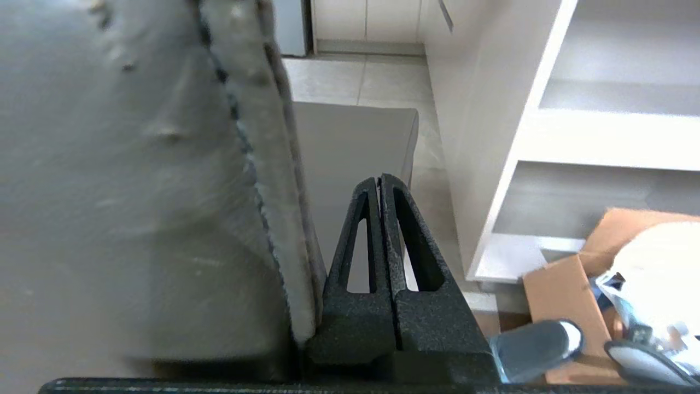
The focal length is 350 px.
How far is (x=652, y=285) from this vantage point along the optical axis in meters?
0.582

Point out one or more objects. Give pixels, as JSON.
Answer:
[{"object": "cardboard box", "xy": [564, 289]}]

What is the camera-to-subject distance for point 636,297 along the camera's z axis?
0.575m

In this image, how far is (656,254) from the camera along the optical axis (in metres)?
0.586
